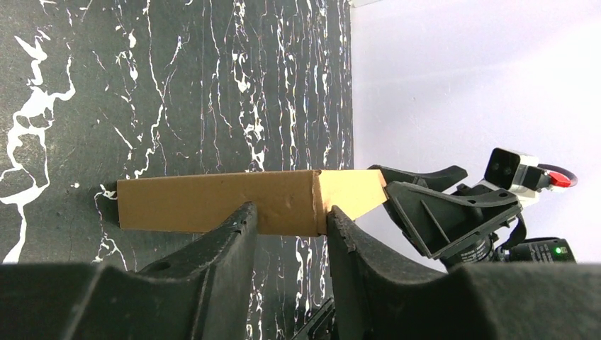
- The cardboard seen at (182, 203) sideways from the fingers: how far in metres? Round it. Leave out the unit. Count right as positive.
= -0.06
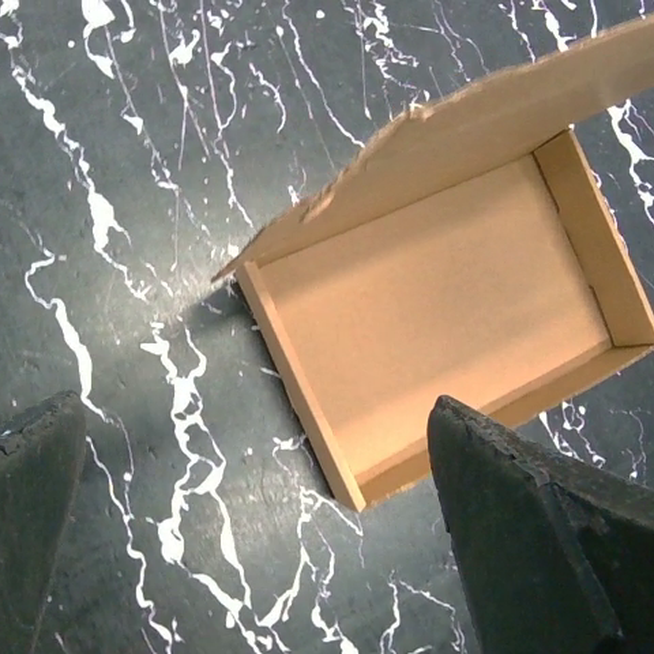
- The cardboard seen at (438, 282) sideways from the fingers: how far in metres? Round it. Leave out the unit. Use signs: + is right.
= 0.10
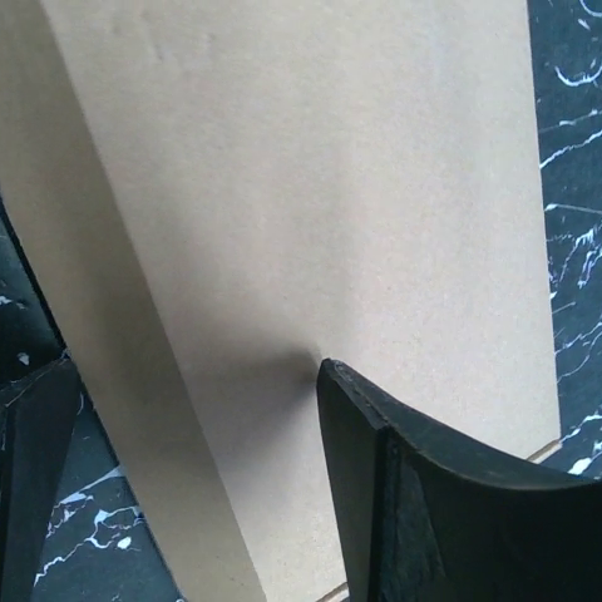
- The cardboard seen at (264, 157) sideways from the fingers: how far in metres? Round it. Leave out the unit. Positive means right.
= 0.02
